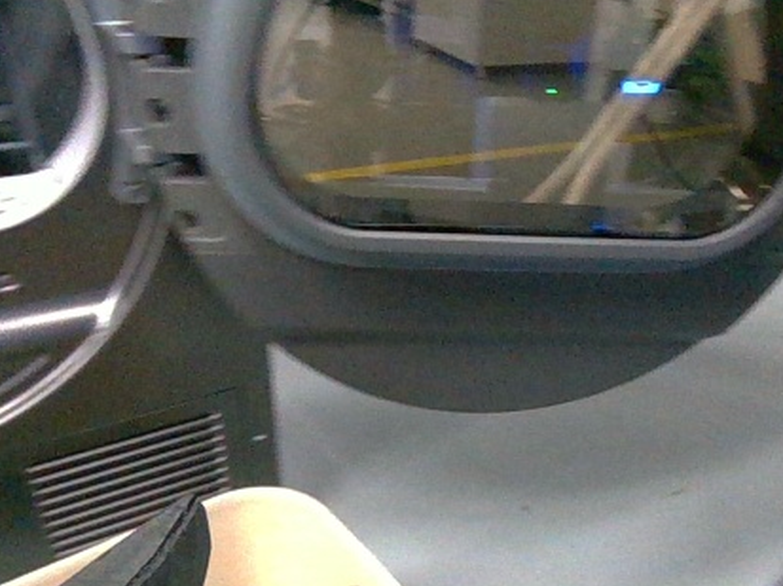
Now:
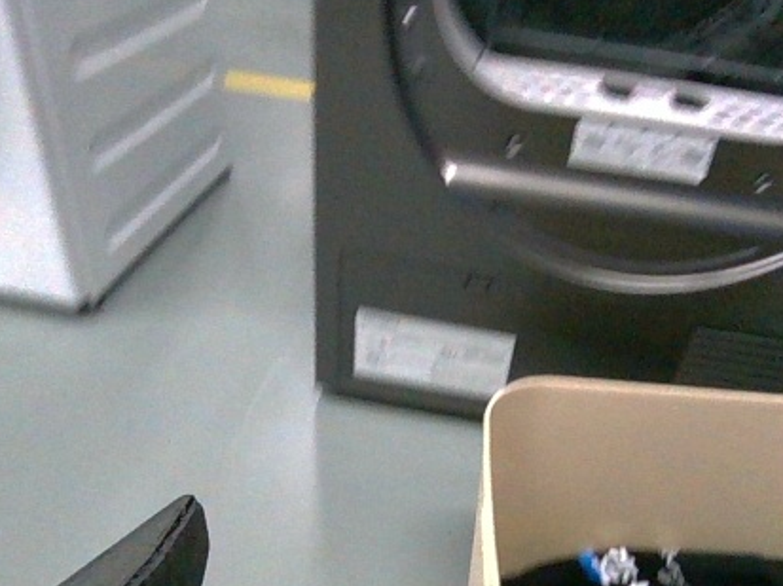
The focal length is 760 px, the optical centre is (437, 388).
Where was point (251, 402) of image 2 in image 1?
hidden
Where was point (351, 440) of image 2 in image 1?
hidden
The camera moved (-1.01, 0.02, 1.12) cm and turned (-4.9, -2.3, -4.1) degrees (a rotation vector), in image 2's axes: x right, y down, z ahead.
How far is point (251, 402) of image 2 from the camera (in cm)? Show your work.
Same point in image 1: hidden, so can't triangulate
Estimated depth ≈ 87.9 cm
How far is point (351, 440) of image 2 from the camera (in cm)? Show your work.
Same point in image 1: hidden, so can't triangulate
Estimated depth ≈ 84.4 cm
